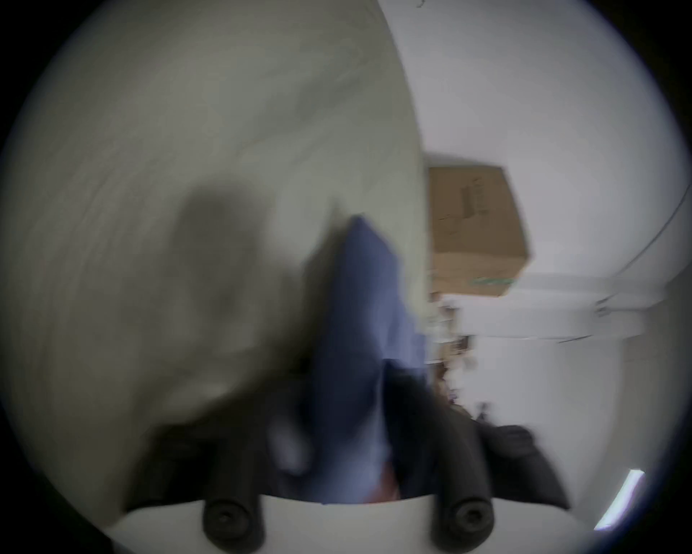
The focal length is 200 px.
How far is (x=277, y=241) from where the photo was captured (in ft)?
0.25

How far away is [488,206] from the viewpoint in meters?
0.81

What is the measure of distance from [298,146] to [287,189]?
0.078 feet

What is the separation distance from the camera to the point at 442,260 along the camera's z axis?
871mm

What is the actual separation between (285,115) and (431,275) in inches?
42.58

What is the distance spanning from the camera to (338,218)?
12.0cm

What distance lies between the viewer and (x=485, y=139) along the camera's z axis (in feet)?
2.41

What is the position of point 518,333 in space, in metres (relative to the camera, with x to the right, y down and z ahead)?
(2.462, 0.800, 2.194)

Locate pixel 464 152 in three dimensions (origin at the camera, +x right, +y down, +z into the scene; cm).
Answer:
(64.6, -68.9, 86.5)

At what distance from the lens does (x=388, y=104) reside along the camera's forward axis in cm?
23.2

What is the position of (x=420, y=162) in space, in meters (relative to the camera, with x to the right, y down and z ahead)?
(0.273, -0.427, 0.648)

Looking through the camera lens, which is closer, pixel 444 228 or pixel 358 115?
pixel 358 115

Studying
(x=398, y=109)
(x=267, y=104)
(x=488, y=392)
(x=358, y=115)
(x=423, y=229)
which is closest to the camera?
(x=267, y=104)

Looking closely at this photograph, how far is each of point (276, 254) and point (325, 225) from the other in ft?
0.13

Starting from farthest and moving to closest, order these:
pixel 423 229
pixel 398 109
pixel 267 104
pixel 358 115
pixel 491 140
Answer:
pixel 491 140, pixel 423 229, pixel 398 109, pixel 358 115, pixel 267 104

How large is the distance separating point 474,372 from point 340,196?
317.8cm

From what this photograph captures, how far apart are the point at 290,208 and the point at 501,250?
939mm

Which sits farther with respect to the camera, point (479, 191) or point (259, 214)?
point (479, 191)

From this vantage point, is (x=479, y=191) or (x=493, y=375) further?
(x=493, y=375)

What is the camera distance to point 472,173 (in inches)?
35.97

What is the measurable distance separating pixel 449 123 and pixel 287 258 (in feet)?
3.72

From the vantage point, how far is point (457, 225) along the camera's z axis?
2.735ft

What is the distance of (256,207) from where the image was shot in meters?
0.06
